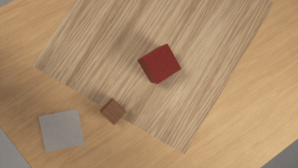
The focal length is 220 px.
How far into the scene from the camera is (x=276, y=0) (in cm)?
52.0

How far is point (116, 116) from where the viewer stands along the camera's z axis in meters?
0.409

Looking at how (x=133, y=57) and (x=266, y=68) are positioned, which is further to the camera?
(x=266, y=68)

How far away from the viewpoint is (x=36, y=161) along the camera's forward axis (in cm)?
41.1

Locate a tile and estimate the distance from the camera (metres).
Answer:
(61, 130), 0.416 metres

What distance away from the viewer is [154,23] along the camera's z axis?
1.478ft

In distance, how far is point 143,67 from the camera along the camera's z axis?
440 mm

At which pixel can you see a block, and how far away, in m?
(159, 64), 0.403 m

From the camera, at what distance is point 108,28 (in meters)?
0.428

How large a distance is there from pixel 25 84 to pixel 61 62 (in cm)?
7.6

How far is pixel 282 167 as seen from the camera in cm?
154.7

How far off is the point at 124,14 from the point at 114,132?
0.235 m

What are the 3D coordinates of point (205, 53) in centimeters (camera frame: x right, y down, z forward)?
(12.2, -6.6, 48.3)

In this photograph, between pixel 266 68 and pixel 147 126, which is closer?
pixel 147 126

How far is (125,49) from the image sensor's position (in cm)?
43.9

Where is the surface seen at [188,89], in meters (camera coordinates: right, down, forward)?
(0.085, 0.013, 0.479)

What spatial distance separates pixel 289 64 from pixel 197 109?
259 mm

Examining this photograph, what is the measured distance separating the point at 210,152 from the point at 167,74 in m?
0.225
